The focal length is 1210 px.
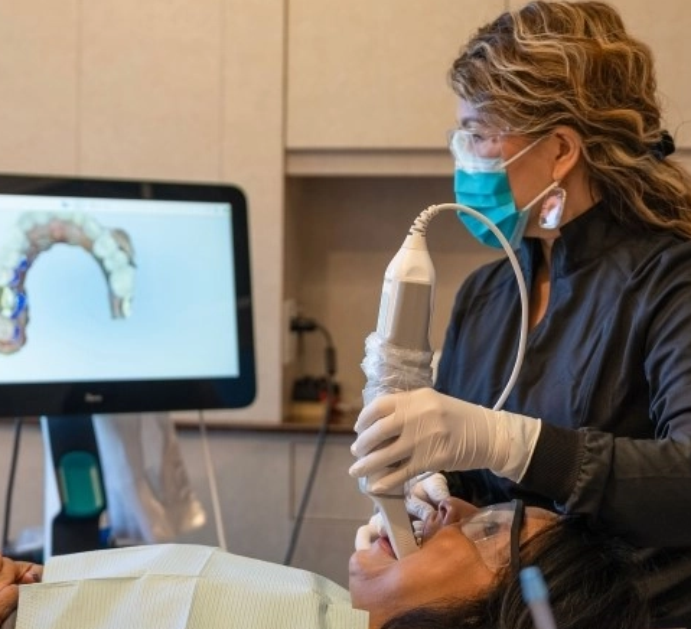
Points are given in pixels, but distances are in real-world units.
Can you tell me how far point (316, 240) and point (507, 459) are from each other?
1.65 meters

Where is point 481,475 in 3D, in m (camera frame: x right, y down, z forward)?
(0.18, 0.22, 1.63)

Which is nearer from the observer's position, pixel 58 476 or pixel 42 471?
pixel 58 476

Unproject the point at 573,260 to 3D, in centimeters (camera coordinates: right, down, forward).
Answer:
(30, -7, 160)

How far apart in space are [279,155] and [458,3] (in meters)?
0.48

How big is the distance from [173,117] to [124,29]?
0.70 ft

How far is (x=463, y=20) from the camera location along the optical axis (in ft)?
8.25

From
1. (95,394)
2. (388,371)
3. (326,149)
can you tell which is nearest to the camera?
(388,371)

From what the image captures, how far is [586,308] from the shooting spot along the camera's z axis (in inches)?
61.4

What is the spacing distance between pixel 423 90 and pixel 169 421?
906 mm

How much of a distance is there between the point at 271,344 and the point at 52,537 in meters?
0.82

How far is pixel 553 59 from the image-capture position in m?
1.56

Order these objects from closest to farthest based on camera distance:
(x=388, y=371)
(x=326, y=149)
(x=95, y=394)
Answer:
(x=388, y=371)
(x=95, y=394)
(x=326, y=149)

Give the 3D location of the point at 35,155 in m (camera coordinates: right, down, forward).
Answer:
(-0.67, -0.35, 2.63)

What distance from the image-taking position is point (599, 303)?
154cm

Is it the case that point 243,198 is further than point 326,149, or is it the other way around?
point 326,149

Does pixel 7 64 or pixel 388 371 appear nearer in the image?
pixel 388 371

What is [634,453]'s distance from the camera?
4.23 ft

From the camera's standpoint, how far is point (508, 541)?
1.33m

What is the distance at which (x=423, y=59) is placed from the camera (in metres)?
2.53

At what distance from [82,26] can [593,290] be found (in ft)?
4.90

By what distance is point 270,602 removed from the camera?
1321 millimetres

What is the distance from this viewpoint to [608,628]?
4.12ft
